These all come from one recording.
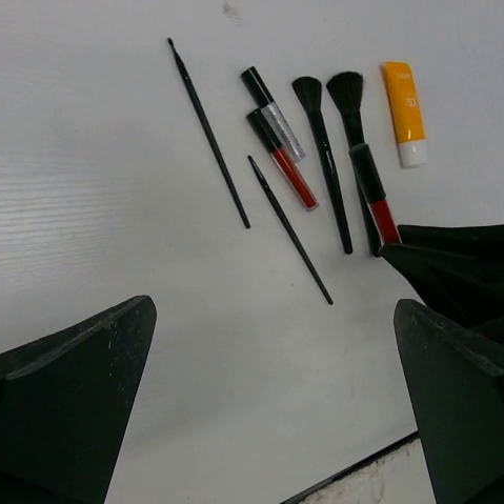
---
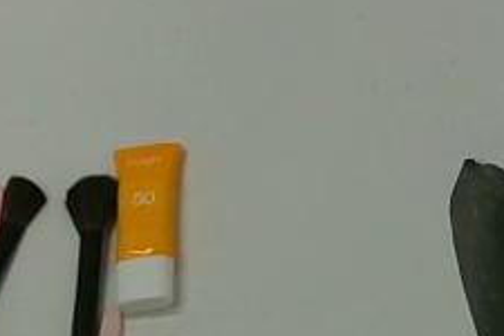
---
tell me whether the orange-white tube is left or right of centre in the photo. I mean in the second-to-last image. Right
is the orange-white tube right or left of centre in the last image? Left
